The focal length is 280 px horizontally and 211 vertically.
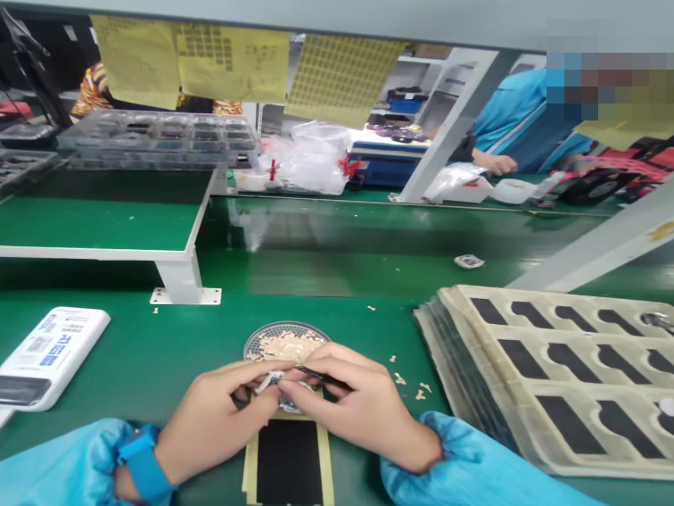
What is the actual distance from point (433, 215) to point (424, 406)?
689 millimetres

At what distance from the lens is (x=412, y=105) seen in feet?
9.125

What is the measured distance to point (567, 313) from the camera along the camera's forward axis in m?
0.429

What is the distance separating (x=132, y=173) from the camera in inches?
16.55

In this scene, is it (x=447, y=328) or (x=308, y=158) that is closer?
(x=447, y=328)

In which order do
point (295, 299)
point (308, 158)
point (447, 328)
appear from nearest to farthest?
1. point (447, 328)
2. point (295, 299)
3. point (308, 158)

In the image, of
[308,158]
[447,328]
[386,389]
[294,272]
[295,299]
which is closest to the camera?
[386,389]

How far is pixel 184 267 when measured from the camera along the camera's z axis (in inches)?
11.55

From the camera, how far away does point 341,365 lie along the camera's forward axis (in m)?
0.239

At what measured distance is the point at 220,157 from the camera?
1.435 feet

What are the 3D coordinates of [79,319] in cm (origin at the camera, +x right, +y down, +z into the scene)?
(-31.4, 10.6, 27.0)

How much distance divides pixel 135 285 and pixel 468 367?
46.0cm

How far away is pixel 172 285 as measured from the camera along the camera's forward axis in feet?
1.025

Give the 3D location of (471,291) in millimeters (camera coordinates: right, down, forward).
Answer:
(159, 65, 385)

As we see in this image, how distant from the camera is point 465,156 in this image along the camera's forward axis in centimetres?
87.8

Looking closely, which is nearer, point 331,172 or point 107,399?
point 107,399

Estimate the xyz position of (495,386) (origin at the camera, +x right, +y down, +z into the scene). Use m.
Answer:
(0.149, 0.174, 0.296)

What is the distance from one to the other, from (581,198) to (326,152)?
2.504 feet

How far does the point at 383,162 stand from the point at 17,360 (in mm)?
918

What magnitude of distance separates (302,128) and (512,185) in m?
0.620

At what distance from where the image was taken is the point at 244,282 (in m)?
0.440

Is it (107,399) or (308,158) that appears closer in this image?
(107,399)

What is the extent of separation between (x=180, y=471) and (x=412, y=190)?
0.804 metres
